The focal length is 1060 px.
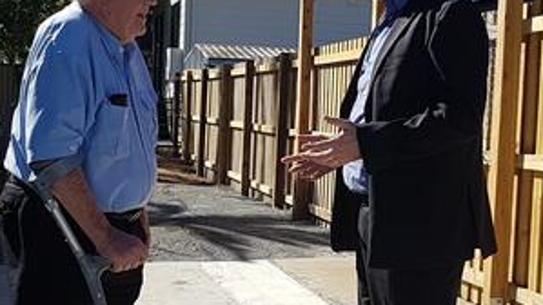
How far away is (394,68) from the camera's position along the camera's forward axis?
321cm

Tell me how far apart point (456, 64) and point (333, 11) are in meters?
23.2

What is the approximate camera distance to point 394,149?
3.04m

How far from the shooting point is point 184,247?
32.9ft

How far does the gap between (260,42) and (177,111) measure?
3.04m

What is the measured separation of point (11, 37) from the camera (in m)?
32.1

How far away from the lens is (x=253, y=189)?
49.1 feet

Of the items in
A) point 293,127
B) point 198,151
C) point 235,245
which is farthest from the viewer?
point 198,151

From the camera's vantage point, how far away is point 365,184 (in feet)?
11.1

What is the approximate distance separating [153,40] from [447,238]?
95.1 feet

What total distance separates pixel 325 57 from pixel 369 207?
8.28 m

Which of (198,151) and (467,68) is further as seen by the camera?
(198,151)

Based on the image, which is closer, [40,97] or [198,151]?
[40,97]

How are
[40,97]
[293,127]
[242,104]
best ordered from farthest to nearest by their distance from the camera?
[242,104]
[293,127]
[40,97]

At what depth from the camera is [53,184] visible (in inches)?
120

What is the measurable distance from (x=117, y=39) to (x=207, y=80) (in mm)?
15196

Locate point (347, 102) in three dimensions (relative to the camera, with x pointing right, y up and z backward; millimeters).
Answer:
(257, 168, -3583)

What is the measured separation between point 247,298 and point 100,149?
456 centimetres

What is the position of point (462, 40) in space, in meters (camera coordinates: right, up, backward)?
(0.56, 0.33, -3.10)

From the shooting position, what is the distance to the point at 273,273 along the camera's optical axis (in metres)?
8.63

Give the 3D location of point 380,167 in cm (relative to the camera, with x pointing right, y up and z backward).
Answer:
(32, -4, -309)

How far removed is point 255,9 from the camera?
87.1ft

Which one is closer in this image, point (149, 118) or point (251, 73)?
point (149, 118)
